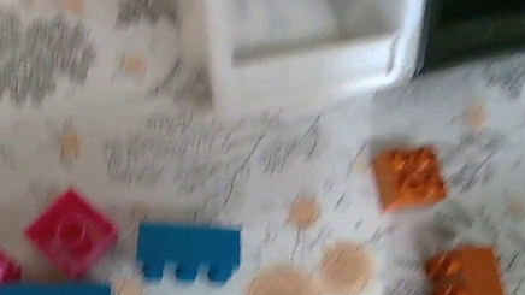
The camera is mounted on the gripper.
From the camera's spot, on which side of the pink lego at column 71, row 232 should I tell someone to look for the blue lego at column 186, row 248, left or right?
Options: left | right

right

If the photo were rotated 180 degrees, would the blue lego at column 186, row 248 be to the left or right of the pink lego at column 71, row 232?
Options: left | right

left

